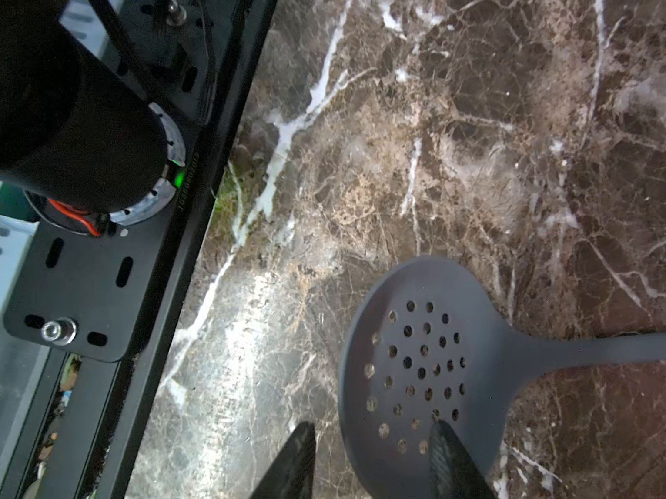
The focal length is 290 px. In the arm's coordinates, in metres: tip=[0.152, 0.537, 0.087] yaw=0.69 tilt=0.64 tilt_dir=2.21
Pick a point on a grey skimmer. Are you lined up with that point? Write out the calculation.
Grey skimmer: at (420, 370)
Spot straight below the gripper: (368, 413)
Gap right in the picture: about 0.026 m
Gap up in the picture: about 0.014 m
Picture right, in the arm's axes = (cos(yaw), sin(yaw)) = (cos(0.69), sin(0.69)) = (0.771, 0.637)
Picture up, in the arm's axes = (-sin(yaw), cos(yaw)) = (-0.637, 0.771)
Move = gap right * picture right + gap up * picture up = 0.026 * (0.771, 0.637) + 0.014 * (-0.637, 0.771) = (0.011, 0.027) m
Target = tip + move = (0.152, 0.537) + (0.011, 0.027) = (0.163, 0.564) m
Distance to move = sqrt(0.011^2 + 0.027^2) = 0.029 m
Lined up (within 0.02 m)? 0.029 >= 0.02, so no
